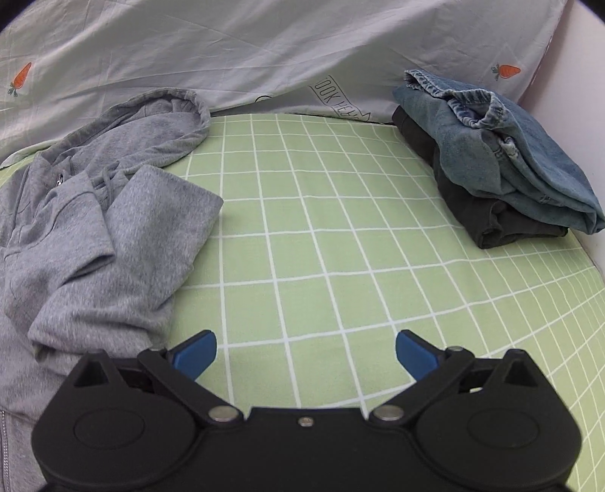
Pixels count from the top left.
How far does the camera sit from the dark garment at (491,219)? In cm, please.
23.6 centimeters
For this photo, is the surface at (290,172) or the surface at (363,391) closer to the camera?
the surface at (363,391)
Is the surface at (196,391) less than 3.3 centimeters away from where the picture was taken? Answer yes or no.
no
